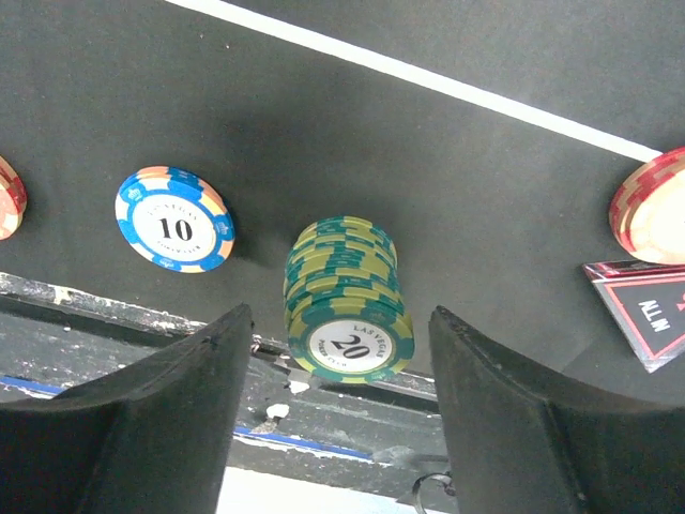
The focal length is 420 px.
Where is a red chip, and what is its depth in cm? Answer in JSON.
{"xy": [651, 206], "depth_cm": 12.6}
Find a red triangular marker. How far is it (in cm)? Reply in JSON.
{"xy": [648, 311], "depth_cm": 16.2}
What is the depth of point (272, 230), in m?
0.158
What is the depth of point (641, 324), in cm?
16.7
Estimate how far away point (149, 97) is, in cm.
12.7
